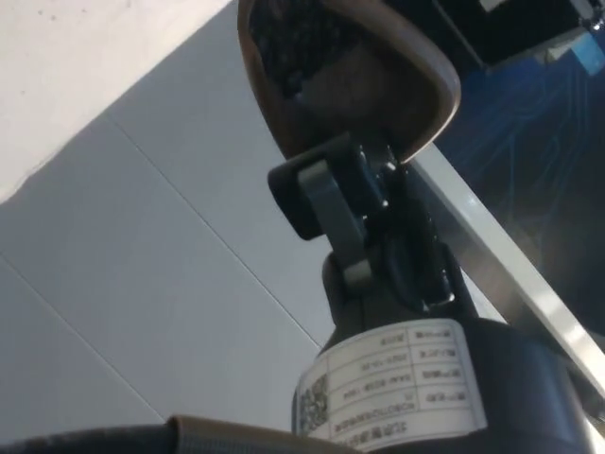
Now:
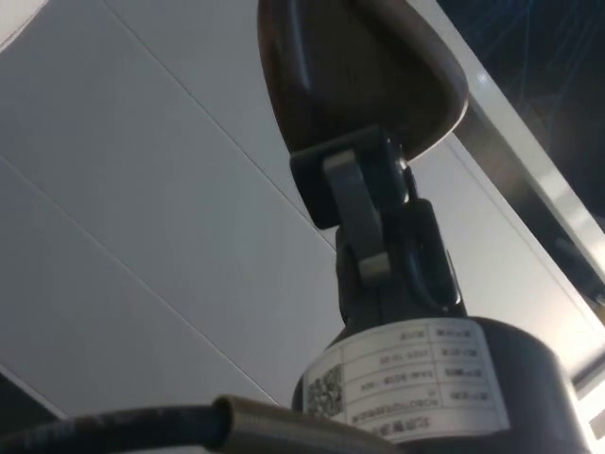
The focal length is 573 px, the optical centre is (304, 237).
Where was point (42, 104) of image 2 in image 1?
[58, 221]
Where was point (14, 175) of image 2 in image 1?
[25, 288]
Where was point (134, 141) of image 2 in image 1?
[143, 255]
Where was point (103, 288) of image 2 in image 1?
[101, 401]
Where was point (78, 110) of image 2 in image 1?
[93, 226]
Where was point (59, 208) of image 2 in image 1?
[64, 320]
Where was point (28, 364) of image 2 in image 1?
out of view
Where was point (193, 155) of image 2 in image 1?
[198, 269]
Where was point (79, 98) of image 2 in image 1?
[94, 216]
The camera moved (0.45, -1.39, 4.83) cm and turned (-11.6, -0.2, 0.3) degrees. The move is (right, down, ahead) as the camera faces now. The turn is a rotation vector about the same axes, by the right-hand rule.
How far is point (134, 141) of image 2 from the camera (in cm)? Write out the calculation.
Same point in image 1: (143, 255)
Lens distortion: small
With the camera's turn undone = (143, 255) rotated by (11.6, 0.2, -0.3) degrees = (143, 139)
Parallax in x = 143 - 134 = 9 px, too small to triangulate
Depth ≈ 135.6 cm
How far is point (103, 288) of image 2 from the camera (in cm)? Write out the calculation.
Same point in image 1: (101, 401)
Lens distortion: small
With the camera's turn undone = (101, 401) rotated by (11.6, 0.2, -0.3) degrees = (111, 282)
Parallax in x = 111 - 103 = 8 px, too small to triangulate
Depth ≈ 148.0 cm
